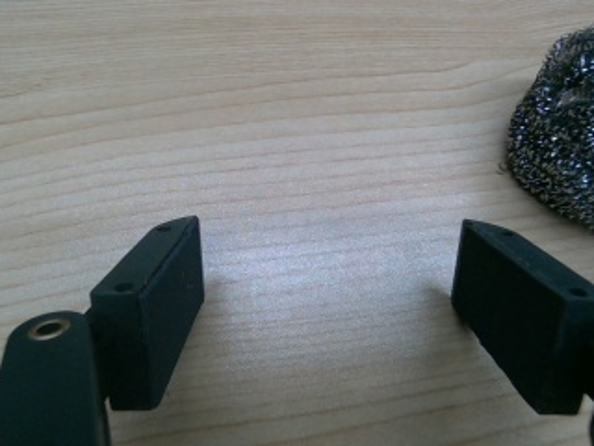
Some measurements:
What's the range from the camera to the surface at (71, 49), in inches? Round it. Around 6 in.
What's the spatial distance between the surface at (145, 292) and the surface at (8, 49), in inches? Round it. Around 6 in.
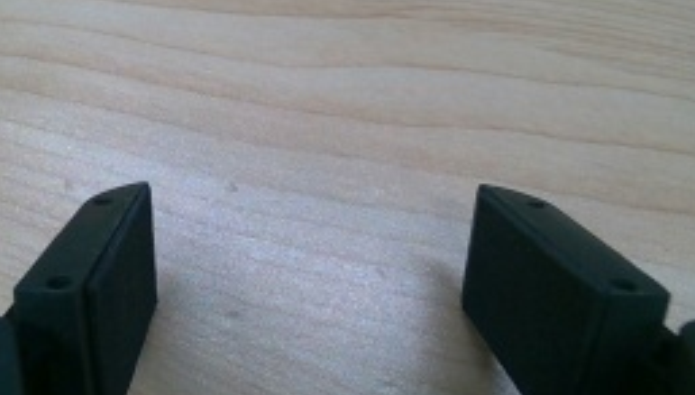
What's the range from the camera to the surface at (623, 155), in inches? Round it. Around 5 in.
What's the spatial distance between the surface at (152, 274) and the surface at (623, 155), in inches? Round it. Around 4 in.
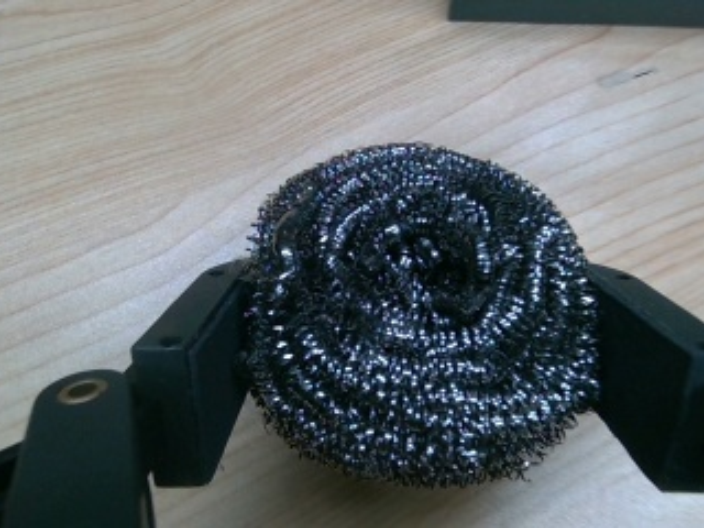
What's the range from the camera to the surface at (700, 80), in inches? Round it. Around 6 in.
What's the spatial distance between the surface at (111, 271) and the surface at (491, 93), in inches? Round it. Around 5 in.
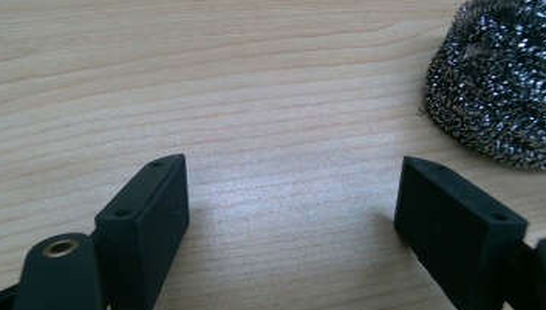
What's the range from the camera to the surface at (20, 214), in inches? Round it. Around 4 in.
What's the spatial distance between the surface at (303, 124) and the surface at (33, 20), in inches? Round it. Around 5 in.
